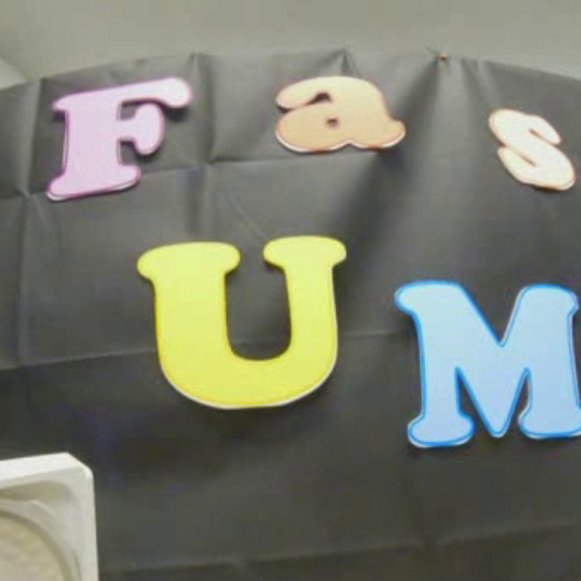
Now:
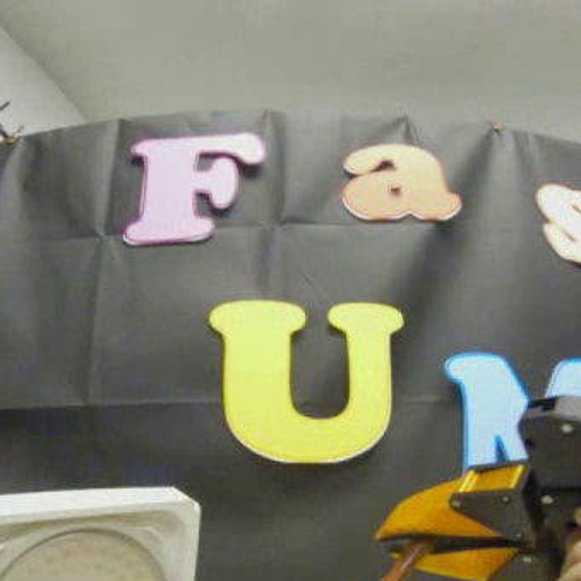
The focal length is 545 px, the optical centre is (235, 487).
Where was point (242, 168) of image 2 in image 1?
[168, 113]
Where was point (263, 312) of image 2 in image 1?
[193, 255]
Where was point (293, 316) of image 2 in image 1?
[227, 256]
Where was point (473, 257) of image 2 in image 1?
[421, 183]
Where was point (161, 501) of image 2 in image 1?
[45, 471]
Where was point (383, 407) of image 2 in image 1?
[329, 343]
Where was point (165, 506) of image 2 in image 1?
[48, 476]
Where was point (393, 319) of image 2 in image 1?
[334, 251]
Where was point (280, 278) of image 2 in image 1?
[212, 219]
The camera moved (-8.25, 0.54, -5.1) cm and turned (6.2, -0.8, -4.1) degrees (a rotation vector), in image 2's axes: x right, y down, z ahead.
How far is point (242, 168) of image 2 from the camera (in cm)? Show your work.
Same point in image 1: (168, 113)
Lens distortion: too large to triangulate
Estimated depth ≈ 96.7 cm
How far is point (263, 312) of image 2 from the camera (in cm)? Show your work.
Same point in image 1: (193, 255)
Lens distortion: too large to triangulate
Estimated depth ≈ 95.4 cm
